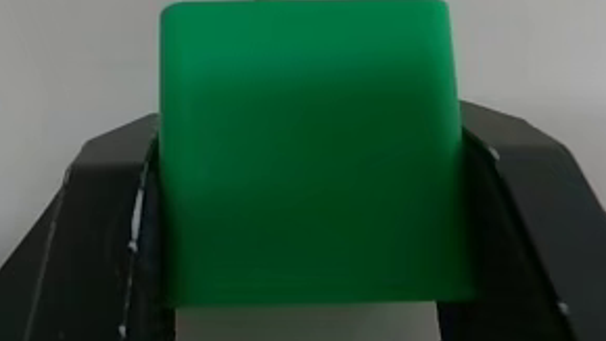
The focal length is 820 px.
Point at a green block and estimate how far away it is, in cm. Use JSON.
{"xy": [308, 151], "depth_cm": 7.7}
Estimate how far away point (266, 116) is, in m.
0.078
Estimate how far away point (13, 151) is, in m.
0.101
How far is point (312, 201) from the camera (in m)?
0.076
